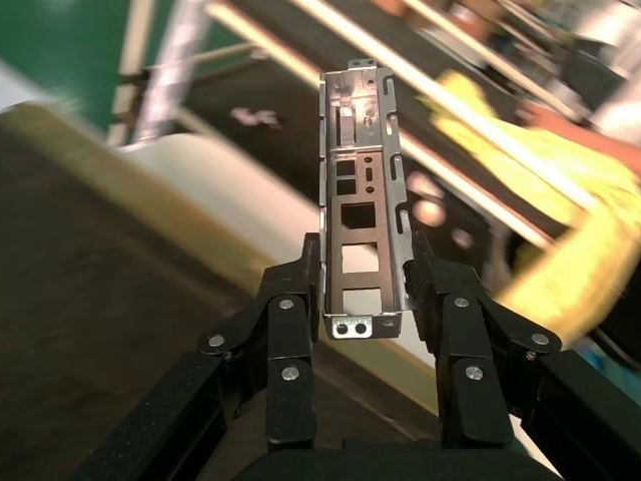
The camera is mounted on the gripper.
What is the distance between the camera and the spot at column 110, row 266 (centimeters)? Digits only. 30.6
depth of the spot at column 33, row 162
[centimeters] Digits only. 33.4
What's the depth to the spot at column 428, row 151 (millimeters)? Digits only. 866
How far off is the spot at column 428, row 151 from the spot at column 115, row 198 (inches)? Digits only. 26.0
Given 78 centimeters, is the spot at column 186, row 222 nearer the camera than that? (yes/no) Yes.
